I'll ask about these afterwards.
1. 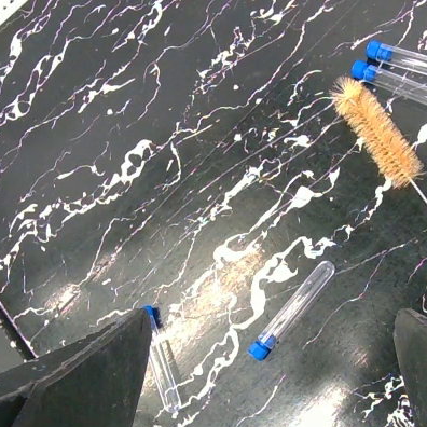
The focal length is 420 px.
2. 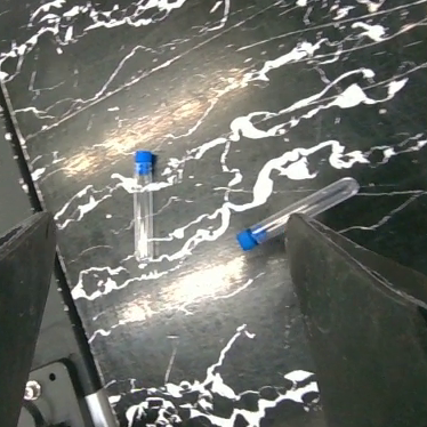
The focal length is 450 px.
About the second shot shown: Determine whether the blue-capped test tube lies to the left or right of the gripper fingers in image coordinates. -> right
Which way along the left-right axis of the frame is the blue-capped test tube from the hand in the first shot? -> right
